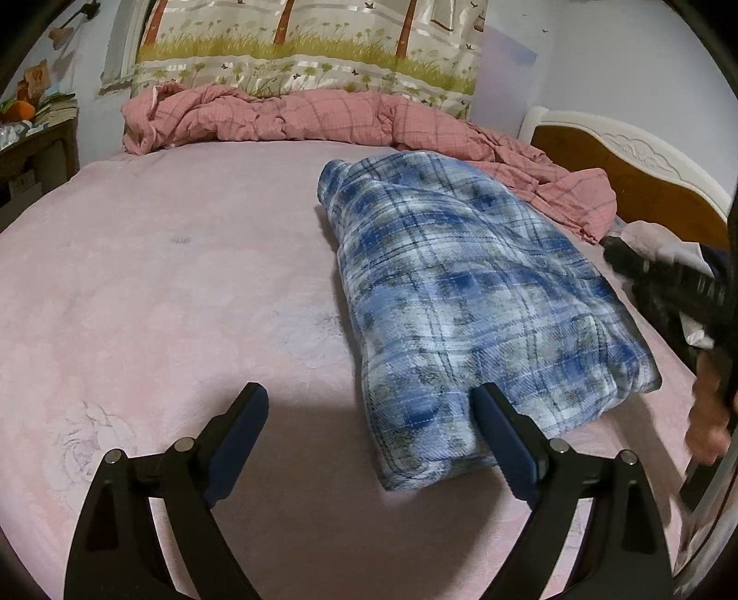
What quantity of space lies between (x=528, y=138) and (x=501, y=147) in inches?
30.70

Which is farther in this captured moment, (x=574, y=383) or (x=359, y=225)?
(x=359, y=225)

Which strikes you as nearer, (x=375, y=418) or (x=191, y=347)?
(x=375, y=418)

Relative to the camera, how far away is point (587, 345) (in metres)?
0.113

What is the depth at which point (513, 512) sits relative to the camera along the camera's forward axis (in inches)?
3.85

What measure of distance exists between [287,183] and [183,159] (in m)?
0.325

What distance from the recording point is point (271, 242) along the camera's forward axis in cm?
24.1

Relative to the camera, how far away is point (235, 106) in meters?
0.623

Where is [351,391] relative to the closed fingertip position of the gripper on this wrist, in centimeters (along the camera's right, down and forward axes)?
(-0.7, 0.8, 1.2)

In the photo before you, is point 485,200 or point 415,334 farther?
point 485,200

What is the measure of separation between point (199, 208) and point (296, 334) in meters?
0.241

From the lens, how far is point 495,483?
0.364 ft

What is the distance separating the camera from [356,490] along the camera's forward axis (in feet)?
0.334

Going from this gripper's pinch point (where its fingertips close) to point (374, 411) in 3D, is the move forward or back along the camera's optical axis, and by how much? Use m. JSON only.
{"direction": "back", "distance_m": 0.022}

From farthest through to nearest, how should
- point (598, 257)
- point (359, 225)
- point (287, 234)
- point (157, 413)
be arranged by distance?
point (598, 257) → point (287, 234) → point (359, 225) → point (157, 413)

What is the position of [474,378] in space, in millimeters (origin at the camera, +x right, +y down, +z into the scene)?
(44, 29, 108)

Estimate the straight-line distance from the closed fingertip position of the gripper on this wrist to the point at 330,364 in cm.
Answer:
2.9

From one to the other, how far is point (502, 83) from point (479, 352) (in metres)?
1.597

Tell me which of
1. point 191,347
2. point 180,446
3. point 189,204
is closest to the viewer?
point 180,446

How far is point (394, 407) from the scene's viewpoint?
0.335ft

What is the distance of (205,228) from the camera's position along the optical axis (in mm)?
246

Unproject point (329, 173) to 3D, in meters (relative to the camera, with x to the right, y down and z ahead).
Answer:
(-0.035, -0.127, 0.245)

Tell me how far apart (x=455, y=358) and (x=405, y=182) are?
0.144 m

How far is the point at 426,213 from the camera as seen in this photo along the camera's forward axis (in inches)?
6.14

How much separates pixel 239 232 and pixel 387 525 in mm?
261

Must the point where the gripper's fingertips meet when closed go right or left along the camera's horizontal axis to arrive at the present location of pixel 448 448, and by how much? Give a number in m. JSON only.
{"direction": "right", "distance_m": 0.029}

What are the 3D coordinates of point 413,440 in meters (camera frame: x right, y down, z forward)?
(0.016, 0.047, 0.092)
